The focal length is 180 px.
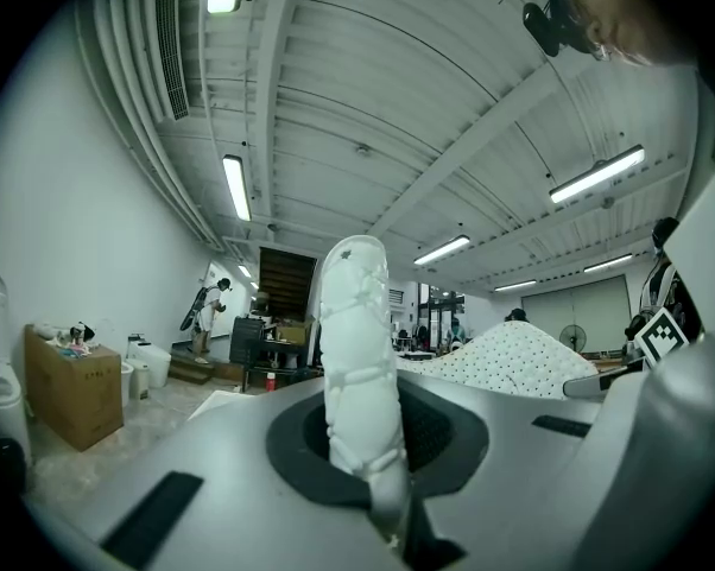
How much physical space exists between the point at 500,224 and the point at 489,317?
4.062 m

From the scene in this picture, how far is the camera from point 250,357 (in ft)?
8.558

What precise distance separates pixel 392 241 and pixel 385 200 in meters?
1.118

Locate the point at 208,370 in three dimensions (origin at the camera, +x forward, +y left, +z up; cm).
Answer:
(231.0, 244.2, -139.0)

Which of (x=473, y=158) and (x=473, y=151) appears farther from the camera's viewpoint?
(x=473, y=158)

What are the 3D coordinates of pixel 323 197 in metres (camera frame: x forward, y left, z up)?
(2.271, 0.464, 1.188)

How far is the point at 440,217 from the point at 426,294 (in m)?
3.478

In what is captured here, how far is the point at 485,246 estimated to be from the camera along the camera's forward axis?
2.766 metres

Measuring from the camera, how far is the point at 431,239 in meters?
2.942

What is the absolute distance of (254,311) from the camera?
382.7 centimetres

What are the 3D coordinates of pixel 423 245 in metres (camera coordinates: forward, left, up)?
(3.190, -1.231, 0.761)

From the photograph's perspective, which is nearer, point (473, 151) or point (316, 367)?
point (473, 151)

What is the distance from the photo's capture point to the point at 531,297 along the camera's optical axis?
14.476 feet

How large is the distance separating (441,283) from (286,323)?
160.65 inches

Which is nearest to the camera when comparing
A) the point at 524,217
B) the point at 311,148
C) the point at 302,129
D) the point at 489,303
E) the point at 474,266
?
the point at 302,129

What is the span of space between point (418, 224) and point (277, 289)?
11.876ft

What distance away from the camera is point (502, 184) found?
153.4cm

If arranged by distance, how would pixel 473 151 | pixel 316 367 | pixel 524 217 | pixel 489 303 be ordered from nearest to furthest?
pixel 473 151, pixel 524 217, pixel 316 367, pixel 489 303

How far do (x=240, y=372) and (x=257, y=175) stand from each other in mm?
3041

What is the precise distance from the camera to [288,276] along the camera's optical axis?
4.264 metres

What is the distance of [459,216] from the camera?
2.244 m

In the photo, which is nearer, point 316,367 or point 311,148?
point 311,148

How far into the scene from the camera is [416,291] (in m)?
5.437
